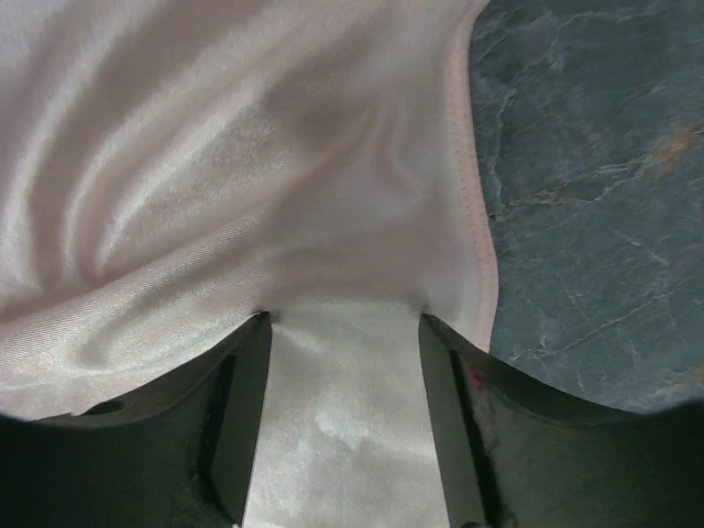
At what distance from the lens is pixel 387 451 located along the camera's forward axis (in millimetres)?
190

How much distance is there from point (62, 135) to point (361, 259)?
0.363ft

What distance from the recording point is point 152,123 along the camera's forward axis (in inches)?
5.62

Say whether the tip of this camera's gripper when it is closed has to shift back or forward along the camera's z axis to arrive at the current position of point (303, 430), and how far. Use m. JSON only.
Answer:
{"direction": "forward", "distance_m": 0.036}

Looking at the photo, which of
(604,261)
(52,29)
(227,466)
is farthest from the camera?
(604,261)

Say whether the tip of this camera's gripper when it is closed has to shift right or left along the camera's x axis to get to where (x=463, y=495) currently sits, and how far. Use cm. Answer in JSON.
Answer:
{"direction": "right", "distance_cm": 2.7}

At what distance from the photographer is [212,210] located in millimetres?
153

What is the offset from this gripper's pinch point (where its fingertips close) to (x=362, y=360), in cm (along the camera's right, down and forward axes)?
(0.7, 1.8, 2.5)

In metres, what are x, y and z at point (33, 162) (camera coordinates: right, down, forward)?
(-0.108, -0.035, 0.145)

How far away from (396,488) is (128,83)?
197mm

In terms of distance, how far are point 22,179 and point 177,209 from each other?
0.053 m

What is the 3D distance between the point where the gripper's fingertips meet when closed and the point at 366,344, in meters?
0.027

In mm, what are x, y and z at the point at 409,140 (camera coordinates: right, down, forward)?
(20, -43, 147)

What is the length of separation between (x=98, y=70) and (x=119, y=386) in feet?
0.392

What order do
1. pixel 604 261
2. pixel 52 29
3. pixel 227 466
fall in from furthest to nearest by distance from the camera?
pixel 604 261 → pixel 52 29 → pixel 227 466

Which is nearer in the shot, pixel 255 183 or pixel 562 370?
pixel 255 183

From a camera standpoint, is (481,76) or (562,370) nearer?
(481,76)

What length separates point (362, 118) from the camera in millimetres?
145

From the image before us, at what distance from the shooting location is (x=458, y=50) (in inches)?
5.46

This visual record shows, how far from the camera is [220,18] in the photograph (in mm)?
133

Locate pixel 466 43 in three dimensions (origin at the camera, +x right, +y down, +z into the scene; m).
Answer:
(0.038, -0.072, 0.138)

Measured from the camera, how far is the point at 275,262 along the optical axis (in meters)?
0.160

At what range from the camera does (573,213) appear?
157mm

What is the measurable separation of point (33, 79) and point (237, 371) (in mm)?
118

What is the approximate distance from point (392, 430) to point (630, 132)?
0.484 ft

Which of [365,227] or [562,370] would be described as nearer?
[365,227]

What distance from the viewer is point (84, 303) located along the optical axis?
163 millimetres
